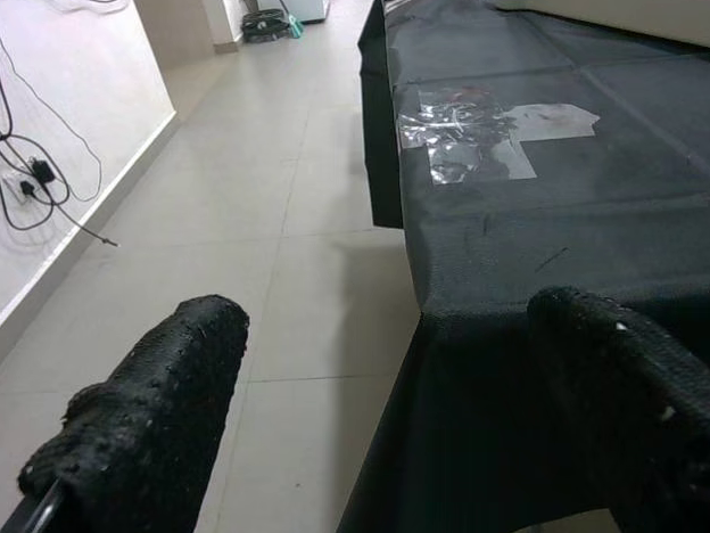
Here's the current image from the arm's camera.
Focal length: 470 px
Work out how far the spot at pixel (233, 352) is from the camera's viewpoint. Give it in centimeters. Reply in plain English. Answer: The spot at pixel (233, 352) sits 9.6 centimeters from the camera.
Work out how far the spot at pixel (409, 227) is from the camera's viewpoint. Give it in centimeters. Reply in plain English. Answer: The spot at pixel (409, 227) sits 26.8 centimeters from the camera.
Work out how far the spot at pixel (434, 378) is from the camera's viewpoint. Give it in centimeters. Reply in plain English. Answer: The spot at pixel (434, 378) sits 20.6 centimeters from the camera.
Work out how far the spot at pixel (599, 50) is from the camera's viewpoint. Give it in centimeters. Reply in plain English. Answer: The spot at pixel (599, 50) sits 41.8 centimeters from the camera.
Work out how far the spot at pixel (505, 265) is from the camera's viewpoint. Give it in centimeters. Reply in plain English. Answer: The spot at pixel (505, 265) sits 22.1 centimeters from the camera.
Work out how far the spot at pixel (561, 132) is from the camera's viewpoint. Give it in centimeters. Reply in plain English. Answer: The spot at pixel (561, 132) sits 31.5 centimeters from the camera.
